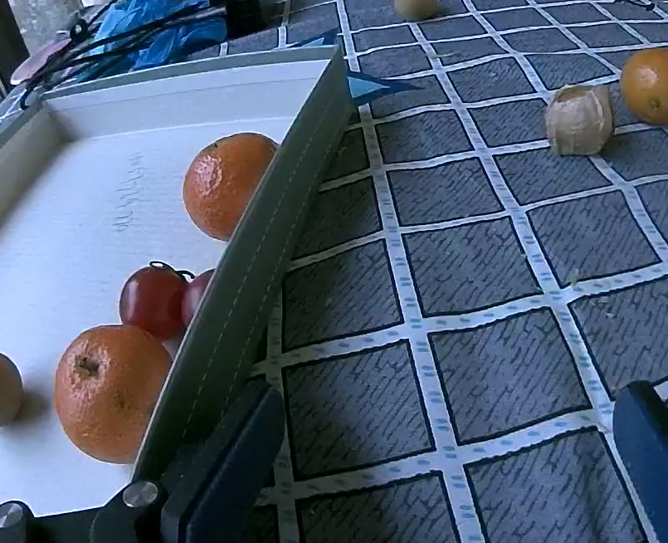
Prompt: Tell me how far into the scene the white tray at pixel (327,103) sits, measured from the camera. Reply in plain English.
Response: 196 mm, roughly.

Prompt: Which is the more faraway one, pixel (646,418) or pixel (434,473)? Reply in plain English.
Response: Farther: pixel (434,473)

Prompt: Taking depth into account, what's the distance between pixel (42,12) and the white tray at pixel (327,103)? Reply in plain English.
Response: The distance is about 1672 mm.

Prompt: How big is the depth gap between pixel (431,383) and pixel (612,439)? Reply in plain English.
Response: 22 mm more distance.

